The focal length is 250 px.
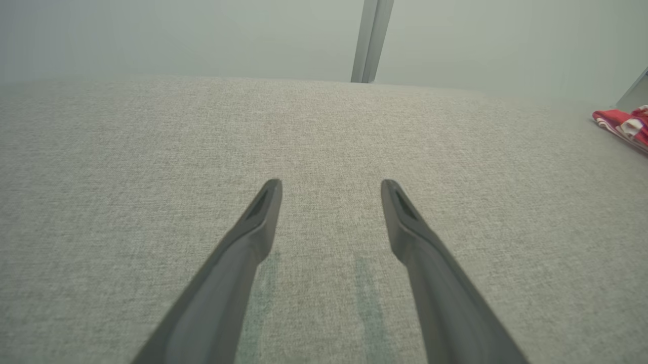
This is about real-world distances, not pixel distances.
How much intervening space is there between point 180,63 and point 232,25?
13.7 centimetres

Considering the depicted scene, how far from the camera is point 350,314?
110mm

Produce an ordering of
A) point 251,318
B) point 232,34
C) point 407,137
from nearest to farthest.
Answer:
point 251,318, point 407,137, point 232,34

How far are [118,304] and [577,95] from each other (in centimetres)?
103.7

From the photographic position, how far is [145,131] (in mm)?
182

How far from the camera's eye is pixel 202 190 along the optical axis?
14.8cm

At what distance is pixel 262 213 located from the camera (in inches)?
3.47

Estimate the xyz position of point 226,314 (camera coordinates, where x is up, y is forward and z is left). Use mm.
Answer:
(-35, 62, 25)

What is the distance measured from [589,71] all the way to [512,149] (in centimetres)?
71.9

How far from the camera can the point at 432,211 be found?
15.8 centimetres

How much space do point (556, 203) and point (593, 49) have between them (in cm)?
74.0

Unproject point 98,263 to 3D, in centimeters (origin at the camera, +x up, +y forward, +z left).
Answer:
(-4.1, 11.0, 10.5)

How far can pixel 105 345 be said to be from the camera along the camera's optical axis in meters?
0.089

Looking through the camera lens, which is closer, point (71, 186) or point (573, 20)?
point (71, 186)

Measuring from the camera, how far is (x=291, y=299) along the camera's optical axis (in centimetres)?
11.1

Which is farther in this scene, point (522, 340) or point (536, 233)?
point (536, 233)

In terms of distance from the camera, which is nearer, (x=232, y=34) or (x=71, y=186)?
(x=71, y=186)

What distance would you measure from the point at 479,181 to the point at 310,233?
0.446ft

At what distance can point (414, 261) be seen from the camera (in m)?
0.078

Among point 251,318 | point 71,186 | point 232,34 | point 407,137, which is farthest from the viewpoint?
point 232,34

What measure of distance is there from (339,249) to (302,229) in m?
0.023

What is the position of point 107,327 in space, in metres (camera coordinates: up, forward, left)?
(-0.061, 0.094, 0.087)

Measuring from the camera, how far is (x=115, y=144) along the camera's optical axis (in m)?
0.168
